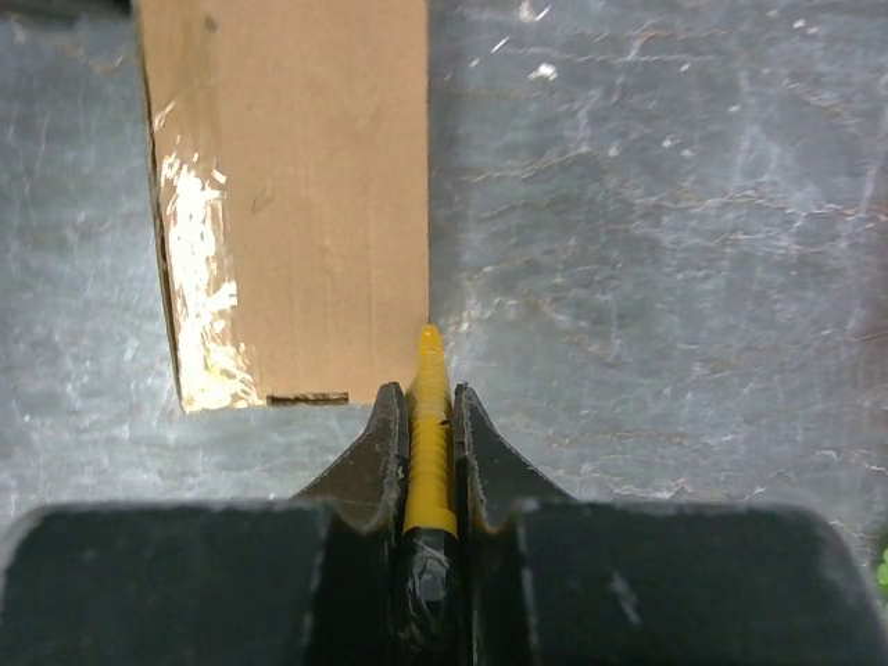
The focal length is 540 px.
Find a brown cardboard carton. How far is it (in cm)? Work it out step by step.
Location: (287, 118)
Edges: (155, 205), (426, 203)
Span in the image = √((426 − 155)² + (205 − 203)²) = 271 px
True span ≈ 8.9 cm
Depth = focal length × true span / span in the image = 540 × 8.9 / 271 = 17.7 cm
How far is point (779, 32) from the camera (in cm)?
24.0
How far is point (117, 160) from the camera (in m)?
0.222
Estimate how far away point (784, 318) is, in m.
0.270
